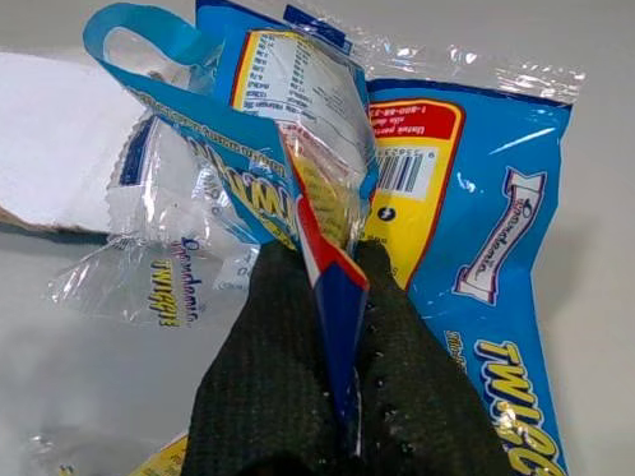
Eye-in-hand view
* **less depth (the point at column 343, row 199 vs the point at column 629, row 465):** point at column 343, row 199
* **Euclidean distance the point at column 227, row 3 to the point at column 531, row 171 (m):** 0.084
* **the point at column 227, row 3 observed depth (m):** 0.125
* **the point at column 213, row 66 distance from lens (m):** 0.116
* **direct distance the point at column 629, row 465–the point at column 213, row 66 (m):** 0.140
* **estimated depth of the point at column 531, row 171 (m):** 0.124
